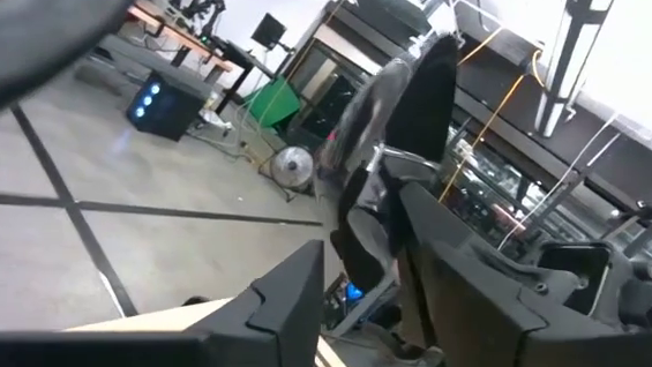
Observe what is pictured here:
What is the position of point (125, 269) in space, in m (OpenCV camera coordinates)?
(-1.025, 0.441, 1.931)

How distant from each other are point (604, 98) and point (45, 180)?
446.8 centimetres

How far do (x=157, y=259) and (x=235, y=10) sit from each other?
314.2cm

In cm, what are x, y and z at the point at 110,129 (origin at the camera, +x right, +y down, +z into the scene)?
(-172.9, -42.8, 306.8)

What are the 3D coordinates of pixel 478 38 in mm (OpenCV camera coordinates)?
(1816, -1722, 4399)

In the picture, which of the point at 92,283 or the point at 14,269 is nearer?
the point at 14,269

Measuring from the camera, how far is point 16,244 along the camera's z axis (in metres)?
1.647

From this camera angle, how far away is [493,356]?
2.57 inches

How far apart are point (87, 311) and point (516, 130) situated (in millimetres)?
4140

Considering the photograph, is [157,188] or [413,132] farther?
[157,188]

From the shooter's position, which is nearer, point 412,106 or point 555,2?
point 412,106

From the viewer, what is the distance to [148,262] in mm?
2078

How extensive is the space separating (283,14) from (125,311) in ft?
12.858

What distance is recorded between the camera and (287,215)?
405.2 centimetres

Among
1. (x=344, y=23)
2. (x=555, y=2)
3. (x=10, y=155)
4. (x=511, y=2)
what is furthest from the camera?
(x=344, y=23)

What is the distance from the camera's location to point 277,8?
4.505 metres

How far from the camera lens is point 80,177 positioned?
232.6cm

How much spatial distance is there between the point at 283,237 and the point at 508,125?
9.076ft

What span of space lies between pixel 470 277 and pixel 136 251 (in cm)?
232.6

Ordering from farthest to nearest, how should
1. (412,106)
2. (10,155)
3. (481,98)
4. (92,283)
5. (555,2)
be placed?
(481,98)
(555,2)
(10,155)
(92,283)
(412,106)

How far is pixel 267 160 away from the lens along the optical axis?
4863mm

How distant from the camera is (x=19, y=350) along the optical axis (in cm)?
3.6

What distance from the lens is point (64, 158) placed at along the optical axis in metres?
2.370
